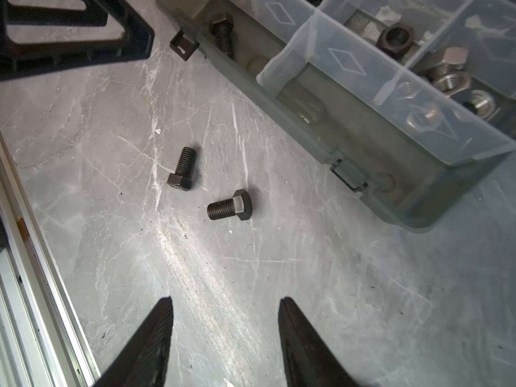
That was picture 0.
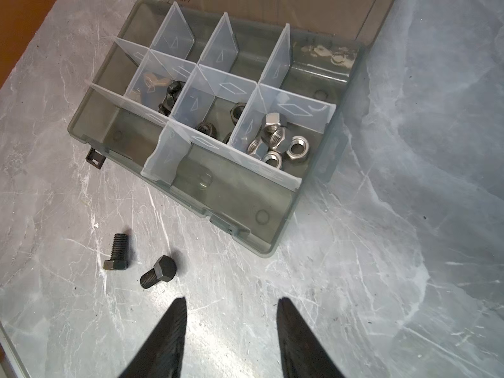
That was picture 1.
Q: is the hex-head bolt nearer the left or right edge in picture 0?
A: left
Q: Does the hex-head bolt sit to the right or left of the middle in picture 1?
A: left
